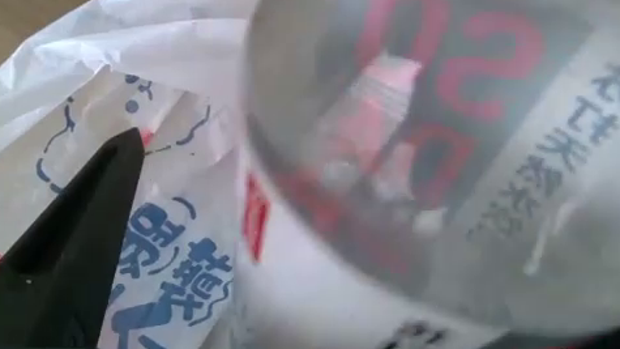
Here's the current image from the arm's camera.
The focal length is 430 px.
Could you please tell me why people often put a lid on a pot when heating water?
A lid keeps the heat in, so the water boils faster.
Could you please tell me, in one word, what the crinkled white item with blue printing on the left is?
Bag
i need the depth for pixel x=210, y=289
Maybe 160 mm.
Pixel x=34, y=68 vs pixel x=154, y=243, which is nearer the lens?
I'd say pixel x=34, y=68.
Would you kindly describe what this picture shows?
A blurry close-up shows a shiny, clear-and-white packaged item with red and dark lettering in front of a crinkled white plastic bag with blue printing, with a black gripper finger at the left.
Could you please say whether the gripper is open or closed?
It appears open.
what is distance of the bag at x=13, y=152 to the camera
Roughly 130 mm from the viewpoint.
